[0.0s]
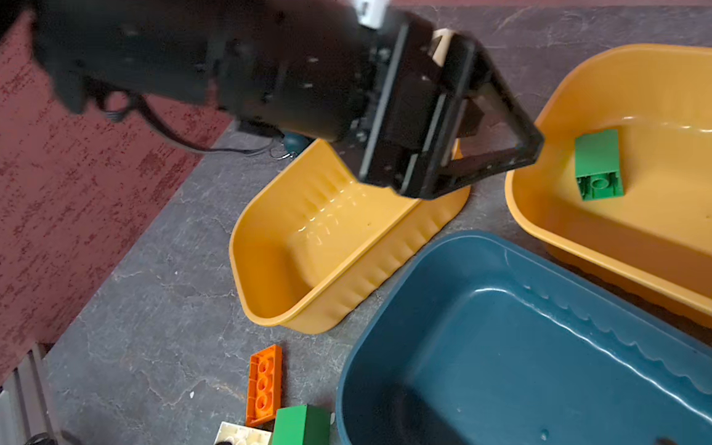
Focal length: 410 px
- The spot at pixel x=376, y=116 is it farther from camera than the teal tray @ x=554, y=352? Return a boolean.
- false
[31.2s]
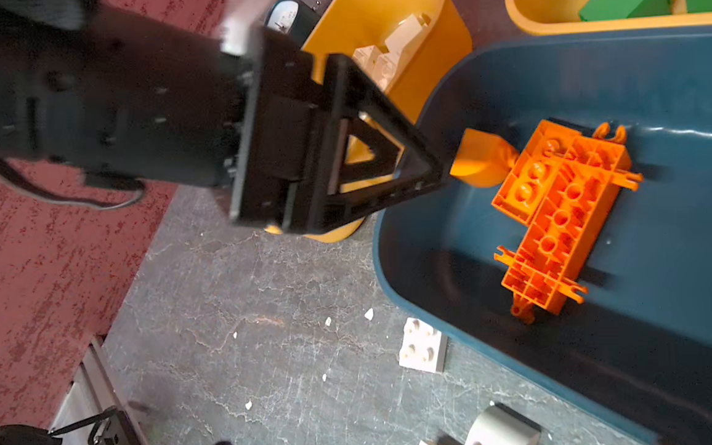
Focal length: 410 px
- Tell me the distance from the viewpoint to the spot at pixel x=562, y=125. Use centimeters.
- approximately 26.0cm
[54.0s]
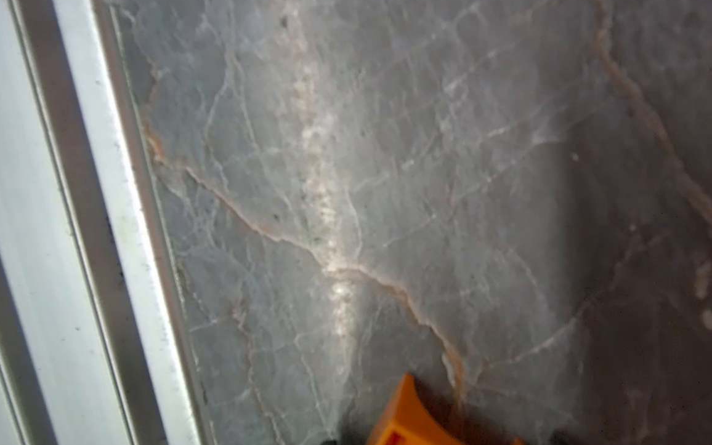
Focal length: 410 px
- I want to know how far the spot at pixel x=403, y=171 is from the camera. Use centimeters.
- approximately 8.7cm
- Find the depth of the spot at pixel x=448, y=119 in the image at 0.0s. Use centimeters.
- approximately 16.9cm
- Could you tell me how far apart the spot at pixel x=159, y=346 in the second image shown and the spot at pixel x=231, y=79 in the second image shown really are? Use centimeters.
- approximately 50.1cm
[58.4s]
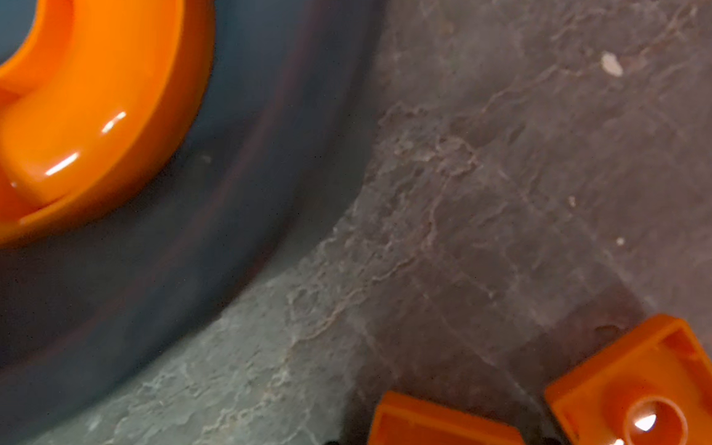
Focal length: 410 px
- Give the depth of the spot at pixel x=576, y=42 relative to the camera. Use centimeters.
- approximately 9.3cm
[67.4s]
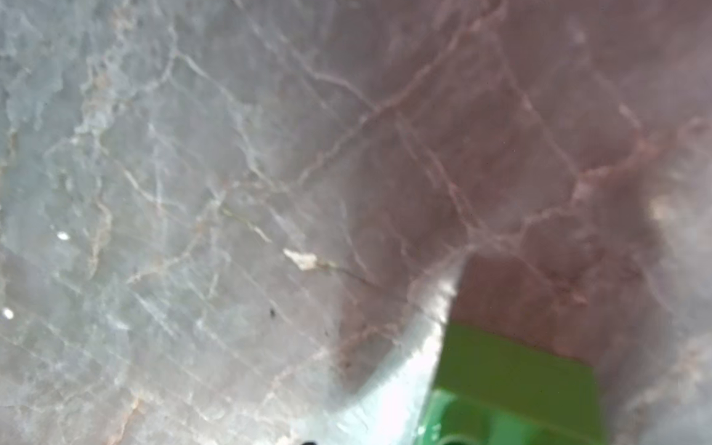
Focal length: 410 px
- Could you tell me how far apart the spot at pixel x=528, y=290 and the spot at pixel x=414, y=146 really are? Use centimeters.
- approximately 3.4cm
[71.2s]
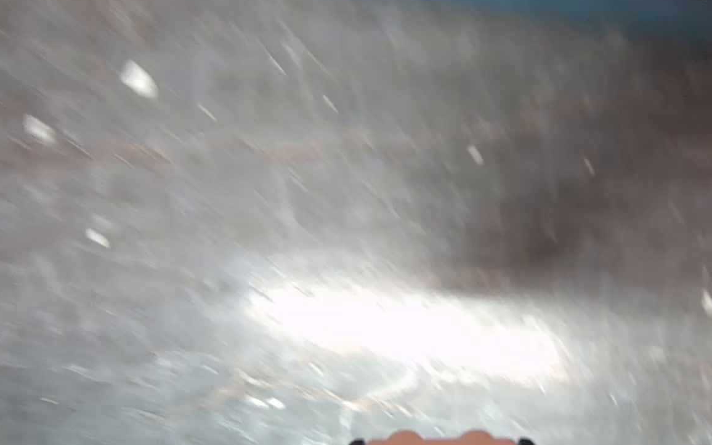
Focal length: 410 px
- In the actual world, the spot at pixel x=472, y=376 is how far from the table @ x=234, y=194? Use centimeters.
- approximately 11.2cm
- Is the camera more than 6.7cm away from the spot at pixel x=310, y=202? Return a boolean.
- true
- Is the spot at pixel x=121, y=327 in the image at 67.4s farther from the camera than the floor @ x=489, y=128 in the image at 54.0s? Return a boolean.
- true
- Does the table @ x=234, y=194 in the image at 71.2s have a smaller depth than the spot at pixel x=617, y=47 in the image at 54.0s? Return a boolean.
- false
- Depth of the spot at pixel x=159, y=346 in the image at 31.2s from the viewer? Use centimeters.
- approximately 58.5cm
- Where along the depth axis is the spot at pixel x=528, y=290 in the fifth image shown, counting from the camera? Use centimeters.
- approximately 7.7cm
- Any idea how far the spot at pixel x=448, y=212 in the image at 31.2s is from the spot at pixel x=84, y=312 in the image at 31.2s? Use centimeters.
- approximately 68.1cm
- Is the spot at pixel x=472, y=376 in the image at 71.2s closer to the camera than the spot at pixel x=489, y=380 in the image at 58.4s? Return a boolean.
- false
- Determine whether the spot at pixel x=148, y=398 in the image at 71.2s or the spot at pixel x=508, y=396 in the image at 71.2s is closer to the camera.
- the spot at pixel x=508, y=396 in the image at 71.2s
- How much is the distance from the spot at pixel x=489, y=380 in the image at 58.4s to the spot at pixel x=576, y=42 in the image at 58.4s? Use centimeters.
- approximately 7.8cm
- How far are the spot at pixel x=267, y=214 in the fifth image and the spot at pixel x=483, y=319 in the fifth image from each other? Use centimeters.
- approximately 4.9cm
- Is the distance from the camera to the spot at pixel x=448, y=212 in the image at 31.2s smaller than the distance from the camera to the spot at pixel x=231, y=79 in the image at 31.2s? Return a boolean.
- false
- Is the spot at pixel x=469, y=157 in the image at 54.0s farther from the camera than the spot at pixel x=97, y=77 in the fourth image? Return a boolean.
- false
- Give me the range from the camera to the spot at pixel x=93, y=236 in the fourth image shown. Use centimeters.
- approximately 11.4cm
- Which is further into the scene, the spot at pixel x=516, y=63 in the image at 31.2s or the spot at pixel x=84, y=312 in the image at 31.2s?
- the spot at pixel x=84, y=312 in the image at 31.2s
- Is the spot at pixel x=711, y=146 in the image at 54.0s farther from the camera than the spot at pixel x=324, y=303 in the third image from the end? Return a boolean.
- false
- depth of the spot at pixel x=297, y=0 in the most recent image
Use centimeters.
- approximately 15.0cm
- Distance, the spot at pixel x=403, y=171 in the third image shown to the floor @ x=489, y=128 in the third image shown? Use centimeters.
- approximately 2.0cm
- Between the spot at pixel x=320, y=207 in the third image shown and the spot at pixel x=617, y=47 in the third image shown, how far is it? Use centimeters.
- approximately 6.8cm
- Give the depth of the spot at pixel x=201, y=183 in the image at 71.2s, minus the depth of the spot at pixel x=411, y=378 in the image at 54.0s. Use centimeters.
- 8.1cm
